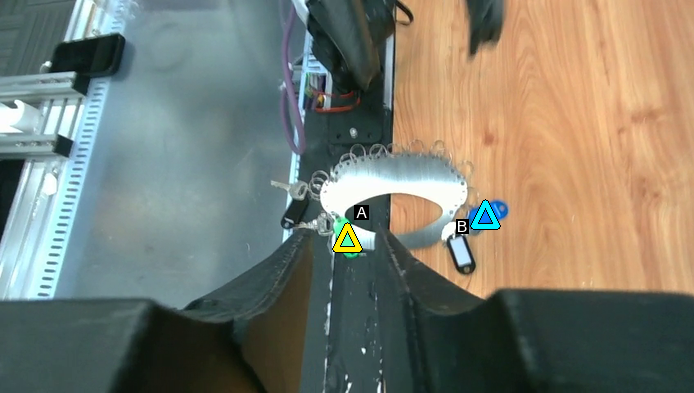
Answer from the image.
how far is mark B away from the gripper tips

29.7cm.

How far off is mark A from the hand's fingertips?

27.0cm.

